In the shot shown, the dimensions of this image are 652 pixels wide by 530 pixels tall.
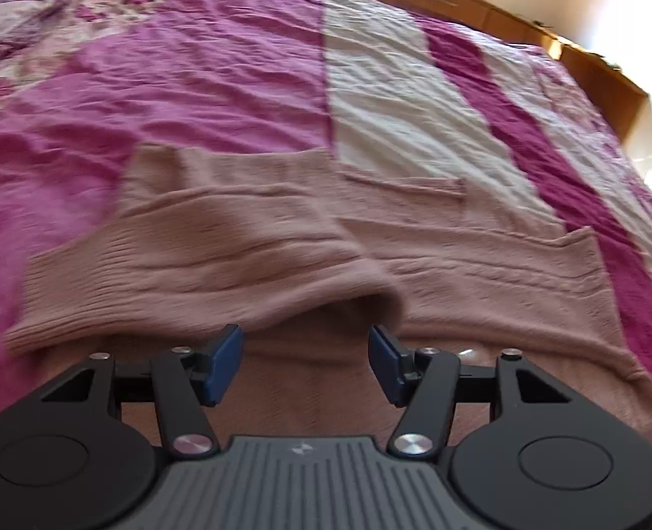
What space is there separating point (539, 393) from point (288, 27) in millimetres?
847

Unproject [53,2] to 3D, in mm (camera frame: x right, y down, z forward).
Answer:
(-632, -608, 528)

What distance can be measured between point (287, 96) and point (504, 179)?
0.989ft

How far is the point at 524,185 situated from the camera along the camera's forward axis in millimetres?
435

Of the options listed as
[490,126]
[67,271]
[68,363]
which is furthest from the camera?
[490,126]

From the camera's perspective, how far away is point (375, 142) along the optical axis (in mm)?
390

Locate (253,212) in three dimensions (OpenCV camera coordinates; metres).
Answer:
(-0.042, -0.031, 0.215)

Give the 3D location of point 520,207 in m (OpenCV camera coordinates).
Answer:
(0.226, -0.064, 0.389)

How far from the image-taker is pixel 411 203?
1.100 feet

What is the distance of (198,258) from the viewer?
0.20 m

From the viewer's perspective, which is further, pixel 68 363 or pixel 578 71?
pixel 578 71

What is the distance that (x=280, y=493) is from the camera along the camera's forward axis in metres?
0.05

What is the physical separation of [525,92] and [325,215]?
2.963ft

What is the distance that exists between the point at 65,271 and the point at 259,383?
0.13 m

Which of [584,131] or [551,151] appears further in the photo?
[584,131]

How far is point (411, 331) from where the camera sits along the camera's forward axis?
21.8 centimetres

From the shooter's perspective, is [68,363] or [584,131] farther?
[584,131]

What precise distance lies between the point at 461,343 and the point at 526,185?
31.9cm

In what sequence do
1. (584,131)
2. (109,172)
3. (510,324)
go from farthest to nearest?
(584,131), (109,172), (510,324)

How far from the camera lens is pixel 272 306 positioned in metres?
0.18

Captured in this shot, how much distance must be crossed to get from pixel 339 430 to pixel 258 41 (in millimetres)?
658

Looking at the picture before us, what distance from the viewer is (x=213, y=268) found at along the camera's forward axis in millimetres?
194

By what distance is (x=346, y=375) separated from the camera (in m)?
0.20
